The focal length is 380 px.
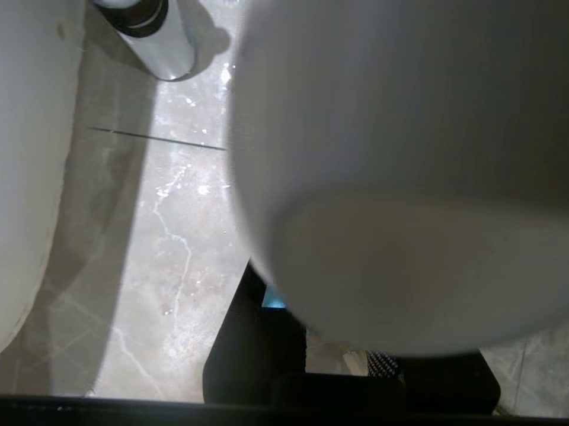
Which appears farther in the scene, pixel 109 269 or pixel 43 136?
pixel 109 269

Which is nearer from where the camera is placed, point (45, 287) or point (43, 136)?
point (43, 136)

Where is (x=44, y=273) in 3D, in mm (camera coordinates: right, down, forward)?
(-282, 71, 453)

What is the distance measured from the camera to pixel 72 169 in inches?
17.56

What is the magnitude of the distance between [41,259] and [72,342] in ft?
0.351

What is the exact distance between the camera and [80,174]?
0.447 m

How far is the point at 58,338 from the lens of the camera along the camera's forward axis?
1.512 feet

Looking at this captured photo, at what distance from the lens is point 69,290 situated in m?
0.457

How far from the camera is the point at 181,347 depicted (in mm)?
468

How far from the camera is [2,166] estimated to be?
344 mm

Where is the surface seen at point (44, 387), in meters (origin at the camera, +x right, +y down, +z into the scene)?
(-0.291, 0.212, 0.464)

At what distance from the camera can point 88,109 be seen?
0.443 meters

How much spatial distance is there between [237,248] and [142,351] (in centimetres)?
17.2

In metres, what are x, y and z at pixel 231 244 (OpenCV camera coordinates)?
(-0.063, 0.037, 0.458)

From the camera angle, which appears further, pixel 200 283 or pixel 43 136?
pixel 200 283

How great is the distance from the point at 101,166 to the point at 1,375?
0.281 m

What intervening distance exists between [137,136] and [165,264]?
0.154 m

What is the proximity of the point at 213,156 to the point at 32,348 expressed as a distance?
31.7 cm

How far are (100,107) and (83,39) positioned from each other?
0.077 metres

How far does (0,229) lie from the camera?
35.9 centimetres

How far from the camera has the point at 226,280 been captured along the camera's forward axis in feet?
1.513
